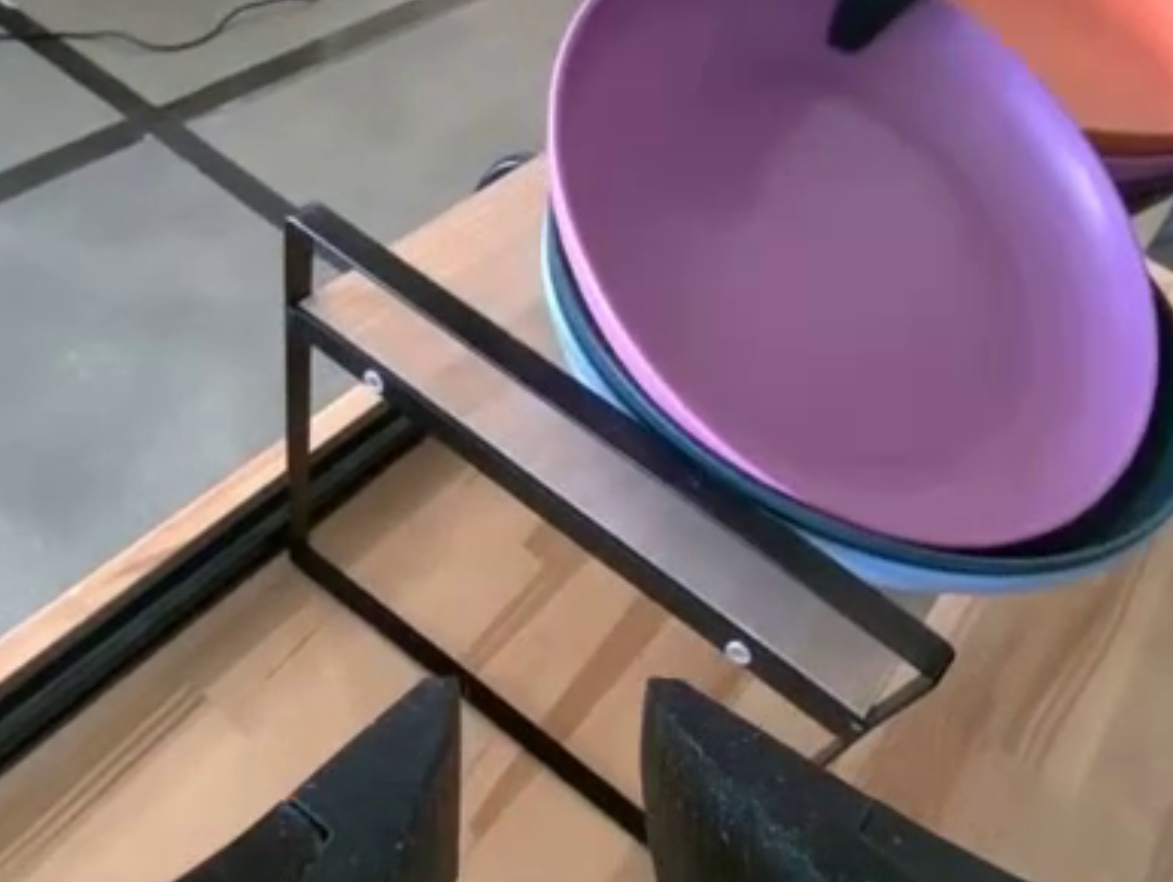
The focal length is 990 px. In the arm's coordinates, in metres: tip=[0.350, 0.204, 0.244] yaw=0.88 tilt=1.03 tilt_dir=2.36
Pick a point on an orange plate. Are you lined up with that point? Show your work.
Orange plate: pixel (1159, 68)
Spot straight below the gripper: below the image
Offset right in the image: about 0.253 m
Offset up in the image: about 0.313 m
Image right, in the arm's axes = (cos(yaw), sin(yaw)) = (cos(0.88), sin(0.88)) = (0.637, 0.771)
Image up, in the arm's axes = (-sin(yaw), cos(yaw)) = (-0.771, 0.637)
Move = offset right * image right + offset up * image up = 0.253 * (0.637, 0.771) + 0.313 * (-0.771, 0.637) = (-0.080, 0.394) m
Goal = tip + move = (0.350, 0.204) + (-0.080, 0.394) = (0.270, 0.598) m
Length of the move = sqrt((-0.080)^2 + 0.394^2) = 0.402 m
Lined up (within 0.02 m)? 0.402 >= 0.02, so no
